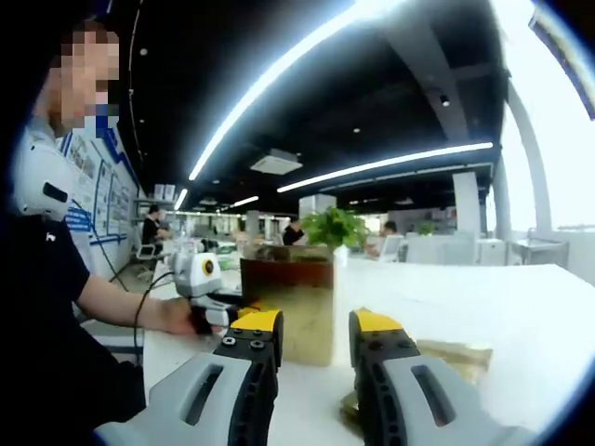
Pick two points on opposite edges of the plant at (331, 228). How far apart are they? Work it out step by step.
Physical span ≈ 30.1 cm
Edges: (306, 232), (364, 224)
Span in pixels = √((364 - 306)² + (232 - 224)²) = 59 px
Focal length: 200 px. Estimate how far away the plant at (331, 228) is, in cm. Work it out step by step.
Distance = focal length × physical span / span in pixels = 200 × 30.1 / 59 = 102.0 cm
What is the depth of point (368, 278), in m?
0.76
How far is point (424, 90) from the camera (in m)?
1.94
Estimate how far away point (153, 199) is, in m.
4.35
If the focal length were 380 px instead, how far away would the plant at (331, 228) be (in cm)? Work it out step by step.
Distance = focal length × physical span / span in pixels = 380 × 30.1 / 59 = 193.9 cm
